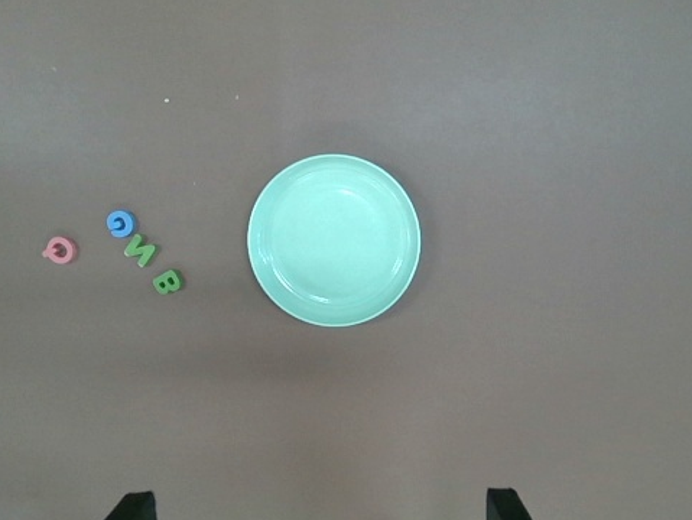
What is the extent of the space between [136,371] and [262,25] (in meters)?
0.445

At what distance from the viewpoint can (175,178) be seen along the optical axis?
0.671 metres

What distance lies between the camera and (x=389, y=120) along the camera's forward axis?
646 mm

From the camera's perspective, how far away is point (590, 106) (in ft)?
2.065

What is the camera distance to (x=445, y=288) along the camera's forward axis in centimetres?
66.7

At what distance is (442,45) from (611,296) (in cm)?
35.1

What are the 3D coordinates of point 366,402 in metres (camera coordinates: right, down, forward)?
(0.025, 0.179, 0.693)

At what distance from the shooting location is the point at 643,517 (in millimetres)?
691

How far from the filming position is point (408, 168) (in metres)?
0.652

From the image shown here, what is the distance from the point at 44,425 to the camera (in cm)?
72.7

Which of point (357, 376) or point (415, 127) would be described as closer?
point (415, 127)

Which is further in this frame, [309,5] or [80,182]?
[80,182]

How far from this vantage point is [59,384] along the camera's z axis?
0.718m

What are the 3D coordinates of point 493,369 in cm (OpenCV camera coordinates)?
(18.1, 13.4, 67.7)

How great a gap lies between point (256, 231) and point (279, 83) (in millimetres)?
170

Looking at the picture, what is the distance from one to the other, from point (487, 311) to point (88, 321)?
0.495 m

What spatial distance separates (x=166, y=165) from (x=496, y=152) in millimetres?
383

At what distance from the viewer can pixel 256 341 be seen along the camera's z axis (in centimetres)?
69.2

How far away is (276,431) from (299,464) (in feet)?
0.177

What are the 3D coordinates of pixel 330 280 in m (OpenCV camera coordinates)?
(-0.019, 0.026, 0.670)

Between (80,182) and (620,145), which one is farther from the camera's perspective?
(80,182)
